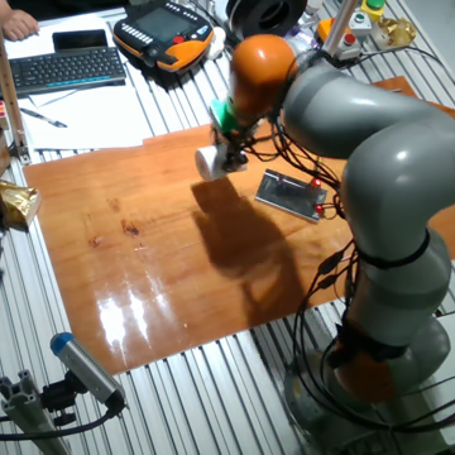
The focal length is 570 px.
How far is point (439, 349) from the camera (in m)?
0.989
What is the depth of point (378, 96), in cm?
86.0
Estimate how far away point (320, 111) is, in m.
0.884
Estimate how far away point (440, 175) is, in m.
0.739
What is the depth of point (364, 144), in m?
0.786
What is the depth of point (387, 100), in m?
0.852
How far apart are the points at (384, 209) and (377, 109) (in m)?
0.184
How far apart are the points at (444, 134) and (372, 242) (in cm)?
17.0
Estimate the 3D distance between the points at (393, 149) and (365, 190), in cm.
6.3
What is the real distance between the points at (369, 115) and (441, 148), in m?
0.141
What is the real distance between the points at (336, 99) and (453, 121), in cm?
17.4
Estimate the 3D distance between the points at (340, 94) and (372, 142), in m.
0.133
